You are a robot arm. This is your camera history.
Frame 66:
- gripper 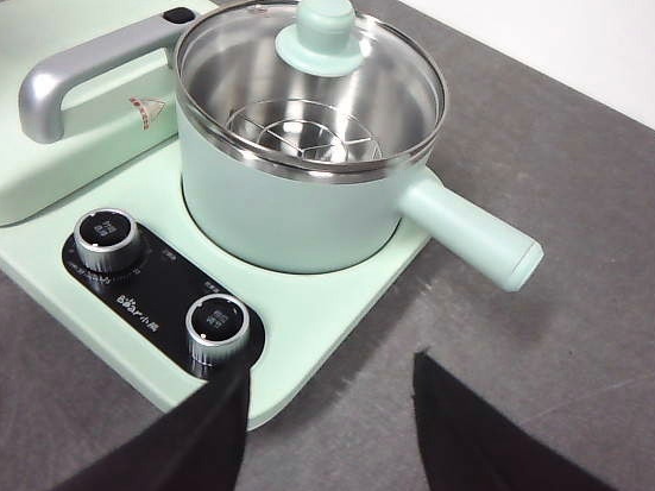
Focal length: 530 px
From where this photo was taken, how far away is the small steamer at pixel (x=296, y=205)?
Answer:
Approximately 0.283 m
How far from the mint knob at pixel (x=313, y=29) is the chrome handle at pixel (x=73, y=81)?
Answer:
Approximately 0.141 m
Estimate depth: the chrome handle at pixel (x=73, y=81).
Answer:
Approximately 0.307 m
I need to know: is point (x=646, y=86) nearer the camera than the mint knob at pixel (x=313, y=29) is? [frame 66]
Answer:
Nope
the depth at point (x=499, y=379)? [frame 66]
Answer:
Approximately 0.374 m
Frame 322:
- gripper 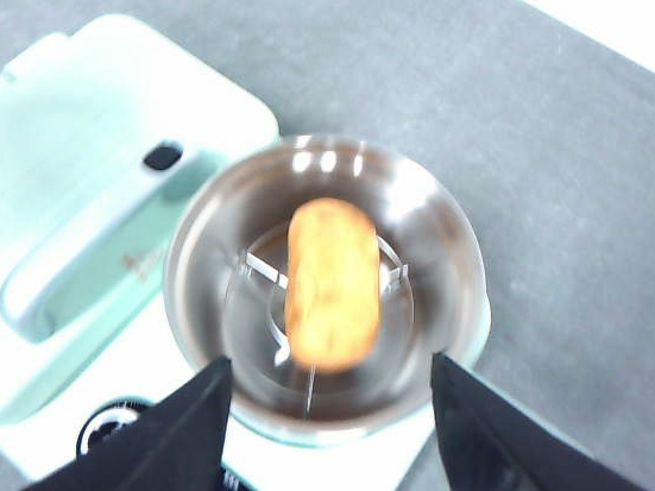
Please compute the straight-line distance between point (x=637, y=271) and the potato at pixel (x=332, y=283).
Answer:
Approximately 0.302 m
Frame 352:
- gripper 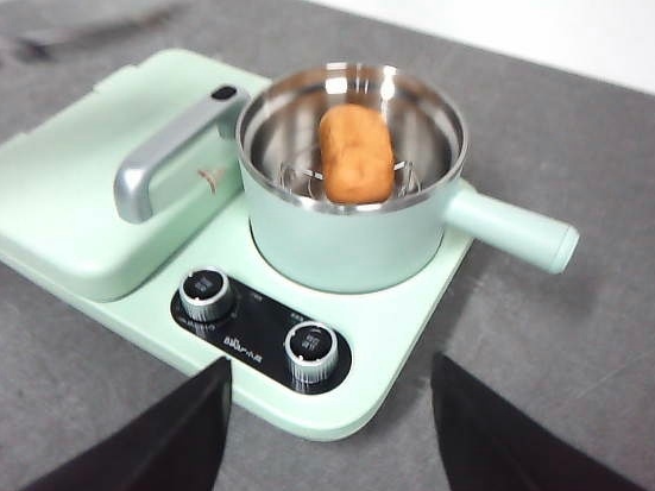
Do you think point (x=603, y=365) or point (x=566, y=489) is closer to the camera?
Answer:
Point (x=566, y=489)
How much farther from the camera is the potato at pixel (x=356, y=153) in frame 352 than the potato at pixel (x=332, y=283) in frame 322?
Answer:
0.097 m
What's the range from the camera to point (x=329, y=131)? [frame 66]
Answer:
Approximately 0.372 m
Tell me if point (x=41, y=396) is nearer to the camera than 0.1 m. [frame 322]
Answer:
Nope
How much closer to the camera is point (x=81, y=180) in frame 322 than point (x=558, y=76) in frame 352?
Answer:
0.345 m
